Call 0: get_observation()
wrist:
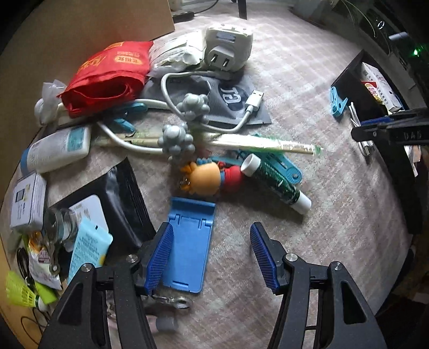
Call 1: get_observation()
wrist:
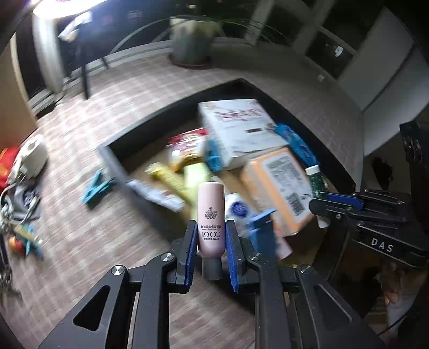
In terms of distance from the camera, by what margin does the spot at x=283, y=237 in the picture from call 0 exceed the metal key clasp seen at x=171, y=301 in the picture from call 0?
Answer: 0.8 inches
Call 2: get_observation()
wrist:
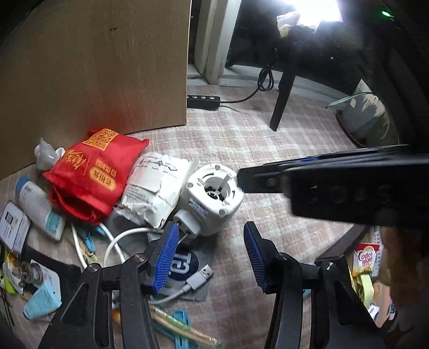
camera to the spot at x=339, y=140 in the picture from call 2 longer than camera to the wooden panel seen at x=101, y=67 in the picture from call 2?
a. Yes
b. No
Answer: a
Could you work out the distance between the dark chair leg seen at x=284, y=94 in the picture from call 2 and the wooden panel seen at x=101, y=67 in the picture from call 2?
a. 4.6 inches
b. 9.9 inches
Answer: b
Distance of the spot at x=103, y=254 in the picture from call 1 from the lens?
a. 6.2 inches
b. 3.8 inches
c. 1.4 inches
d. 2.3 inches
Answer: a
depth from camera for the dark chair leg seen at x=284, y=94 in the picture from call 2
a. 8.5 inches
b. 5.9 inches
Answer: a
